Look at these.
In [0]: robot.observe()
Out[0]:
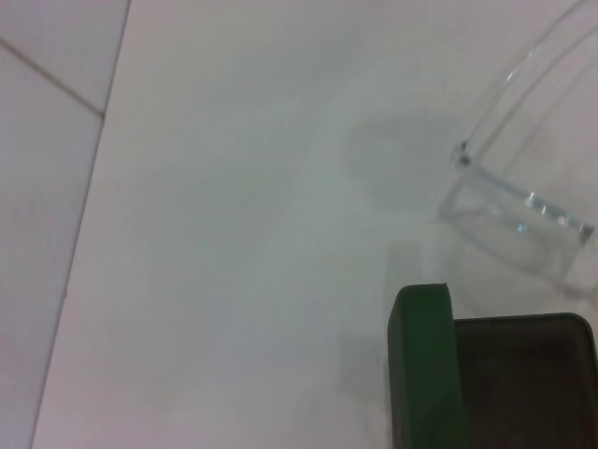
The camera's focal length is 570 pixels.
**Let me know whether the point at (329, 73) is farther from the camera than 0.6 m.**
Nope.

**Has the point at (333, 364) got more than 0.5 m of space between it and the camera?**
Nope.

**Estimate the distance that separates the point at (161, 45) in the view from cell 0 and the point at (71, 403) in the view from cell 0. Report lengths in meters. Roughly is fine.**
Taking depth into account, the point at (161, 45) in the view from cell 0 and the point at (71, 403) in the view from cell 0 are 0.28 m apart.

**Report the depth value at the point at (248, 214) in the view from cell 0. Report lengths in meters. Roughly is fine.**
The distance from the camera to the point at (248, 214) in the view from cell 0 is 0.37 m.

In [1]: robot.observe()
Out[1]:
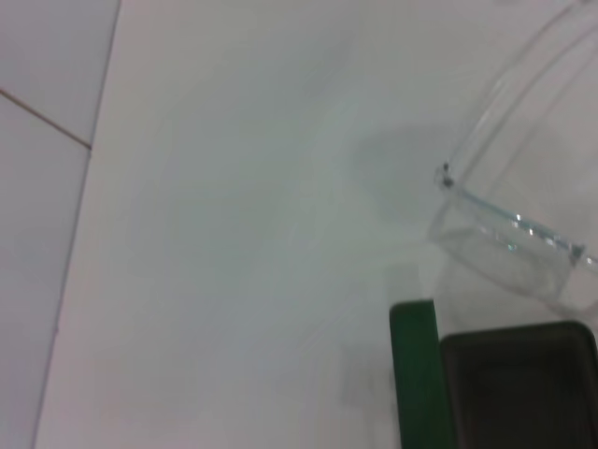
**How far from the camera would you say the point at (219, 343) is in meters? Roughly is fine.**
In camera coordinates, the point at (219, 343) has a depth of 0.34 m.

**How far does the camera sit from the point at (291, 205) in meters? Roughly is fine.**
The point at (291, 205) has a depth from the camera of 0.35 m.

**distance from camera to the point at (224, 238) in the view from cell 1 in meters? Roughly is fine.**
In camera coordinates, the point at (224, 238) in the view from cell 1 has a depth of 0.37 m.

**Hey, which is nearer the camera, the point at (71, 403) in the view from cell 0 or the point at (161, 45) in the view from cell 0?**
The point at (71, 403) in the view from cell 0 and the point at (161, 45) in the view from cell 0 differ in depth, and the closer of them is the point at (71, 403) in the view from cell 0.

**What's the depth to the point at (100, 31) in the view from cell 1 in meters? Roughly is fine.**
The depth of the point at (100, 31) in the view from cell 1 is 0.48 m.

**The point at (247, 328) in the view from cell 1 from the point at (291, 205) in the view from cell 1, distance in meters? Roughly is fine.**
The vector from the point at (247, 328) in the view from cell 1 to the point at (291, 205) in the view from cell 1 has a length of 0.08 m.

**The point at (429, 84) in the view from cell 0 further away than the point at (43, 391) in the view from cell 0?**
Nope.

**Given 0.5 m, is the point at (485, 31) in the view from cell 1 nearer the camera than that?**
Yep.

